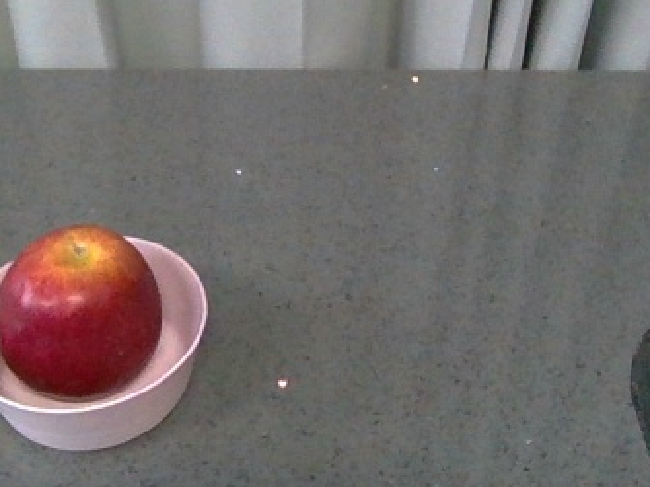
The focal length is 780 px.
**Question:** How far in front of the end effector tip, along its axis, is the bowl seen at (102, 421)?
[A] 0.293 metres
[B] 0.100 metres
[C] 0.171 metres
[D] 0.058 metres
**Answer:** [C] 0.171 metres

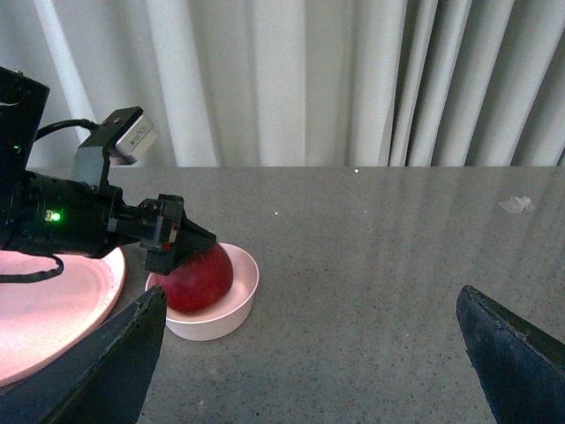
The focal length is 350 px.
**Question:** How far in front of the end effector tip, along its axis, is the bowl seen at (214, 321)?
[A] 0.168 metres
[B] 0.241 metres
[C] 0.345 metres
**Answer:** [A] 0.168 metres

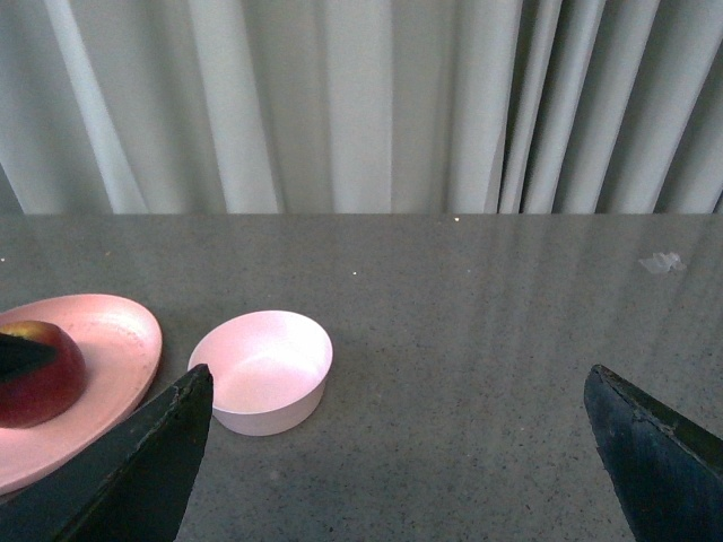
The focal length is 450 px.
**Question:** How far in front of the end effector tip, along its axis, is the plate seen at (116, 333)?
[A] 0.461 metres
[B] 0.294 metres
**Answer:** [B] 0.294 metres

